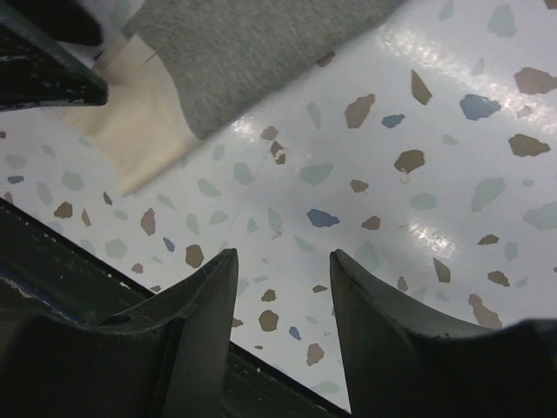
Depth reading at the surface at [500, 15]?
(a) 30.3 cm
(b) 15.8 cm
(b) 15.8 cm
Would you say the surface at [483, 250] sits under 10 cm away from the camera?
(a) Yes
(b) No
(b) No
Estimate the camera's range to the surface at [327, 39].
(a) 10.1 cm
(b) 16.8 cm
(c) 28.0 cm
(b) 16.8 cm
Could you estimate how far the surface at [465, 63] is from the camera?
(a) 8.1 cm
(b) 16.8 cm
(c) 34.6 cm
(b) 16.8 cm
